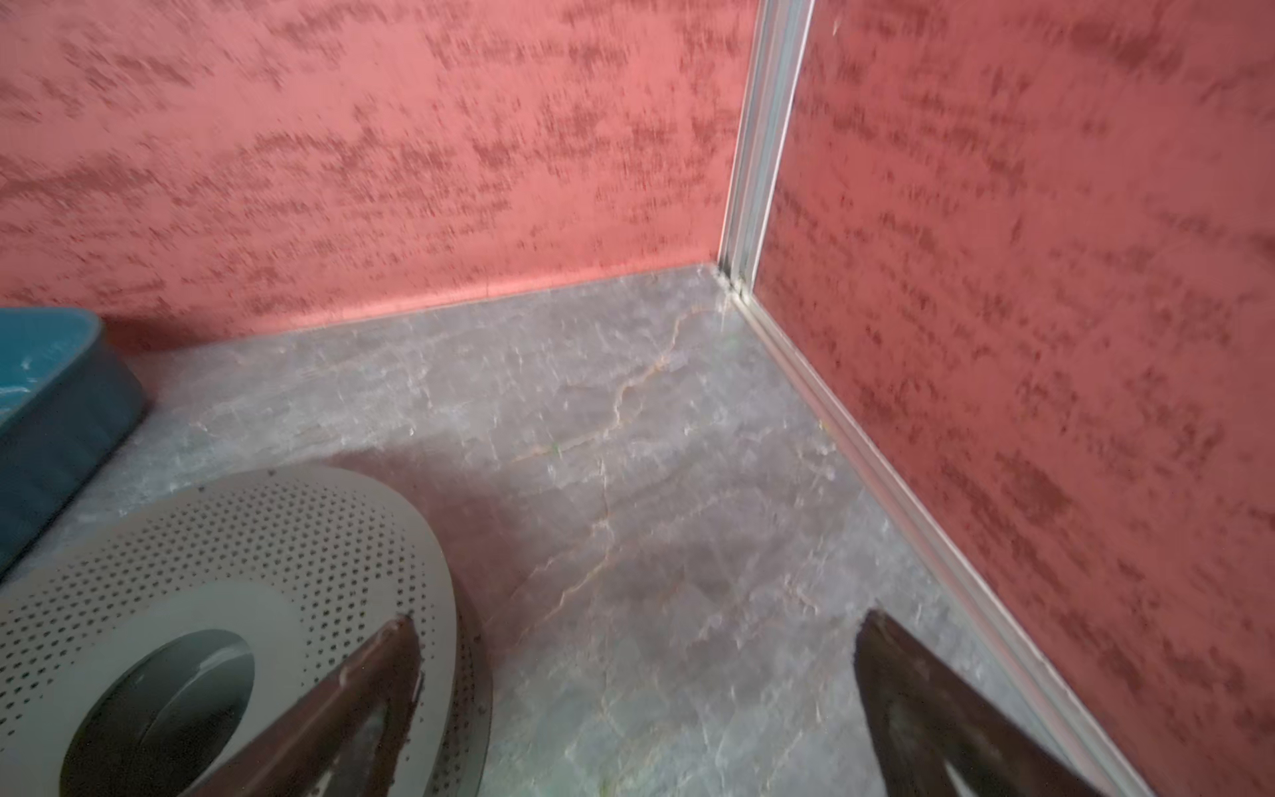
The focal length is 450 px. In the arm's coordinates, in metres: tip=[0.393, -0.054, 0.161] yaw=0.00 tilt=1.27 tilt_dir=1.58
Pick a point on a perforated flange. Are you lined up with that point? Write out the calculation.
Perforated flange: pixel (312, 540)
Going straight down, the gripper lands at: (632, 771)
Gap right in the picture ≈ -0.141 m
Gap up in the picture ≈ 0.067 m
Picture right, in the arm's axes = (cos(yaw), sin(yaw)) = (cos(0.00), sin(0.00)) = (1.000, 0.000)
Picture up, in the arm's axes = (-sin(yaw), cos(yaw)) = (0.000, 1.000)
Move = gap right · picture right + gap up · picture up = -0.141 · (1.000, 0.000) + 0.067 · (0.000, 1.000) = (-0.141, 0.067) m
Goal = tip + move = (0.393, -0.054) + (-0.141, 0.067) = (0.252, 0.013) m
Length of the move = √((-0.141)² + 0.067²) = 0.156 m
Lined up (within 0.02 m)? 0.156 ≥ 0.02, so no
